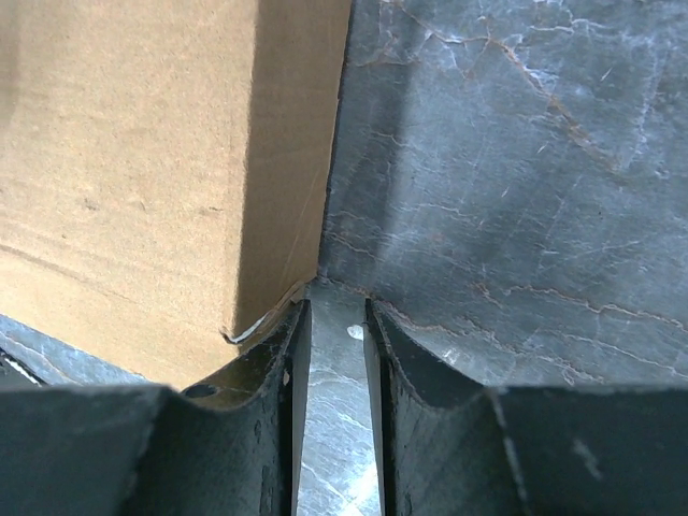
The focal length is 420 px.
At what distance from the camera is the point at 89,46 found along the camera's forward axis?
0.100 metres

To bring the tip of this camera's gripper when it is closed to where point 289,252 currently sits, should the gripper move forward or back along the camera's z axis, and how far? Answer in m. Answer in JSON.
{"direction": "back", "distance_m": 0.022}

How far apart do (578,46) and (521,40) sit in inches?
0.56

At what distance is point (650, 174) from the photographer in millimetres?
110

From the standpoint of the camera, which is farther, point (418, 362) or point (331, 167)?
point (331, 167)

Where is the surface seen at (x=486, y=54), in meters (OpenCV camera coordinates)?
(0.040, -0.056, 0.115)

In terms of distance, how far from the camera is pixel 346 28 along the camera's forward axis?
0.124m

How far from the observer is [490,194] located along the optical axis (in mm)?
126

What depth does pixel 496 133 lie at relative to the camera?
0.120 m

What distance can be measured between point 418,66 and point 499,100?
0.025m

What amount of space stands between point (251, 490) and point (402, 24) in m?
0.122

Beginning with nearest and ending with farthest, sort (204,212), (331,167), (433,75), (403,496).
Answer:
(403,496)
(204,212)
(433,75)
(331,167)

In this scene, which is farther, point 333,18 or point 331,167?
point 331,167

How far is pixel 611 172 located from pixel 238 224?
0.100 metres

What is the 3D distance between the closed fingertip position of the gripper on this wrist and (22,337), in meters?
0.212

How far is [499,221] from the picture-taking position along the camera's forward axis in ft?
0.418

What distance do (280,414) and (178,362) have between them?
0.194 ft

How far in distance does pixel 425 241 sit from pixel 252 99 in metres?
0.073

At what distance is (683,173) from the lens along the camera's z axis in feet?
0.351

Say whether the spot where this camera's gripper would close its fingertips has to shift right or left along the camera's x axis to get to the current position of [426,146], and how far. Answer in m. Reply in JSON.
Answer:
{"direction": "right", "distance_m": 0.028}

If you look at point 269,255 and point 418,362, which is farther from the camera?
point 269,255

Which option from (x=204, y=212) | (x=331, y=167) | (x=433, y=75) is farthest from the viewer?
(x=331, y=167)

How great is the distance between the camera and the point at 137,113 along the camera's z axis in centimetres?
10.1

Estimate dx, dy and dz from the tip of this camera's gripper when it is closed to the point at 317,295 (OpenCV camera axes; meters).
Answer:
(-0.007, -0.004, 0.010)

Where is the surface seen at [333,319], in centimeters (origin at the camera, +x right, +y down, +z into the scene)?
(-0.3, 2.3, 16.0)

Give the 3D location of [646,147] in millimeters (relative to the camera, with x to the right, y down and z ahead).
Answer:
(79, -29, 108)

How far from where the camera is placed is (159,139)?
0.330ft
